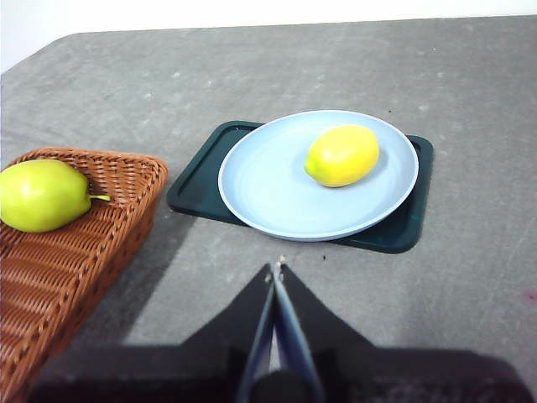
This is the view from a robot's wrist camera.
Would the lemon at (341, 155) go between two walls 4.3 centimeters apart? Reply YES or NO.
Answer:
NO.
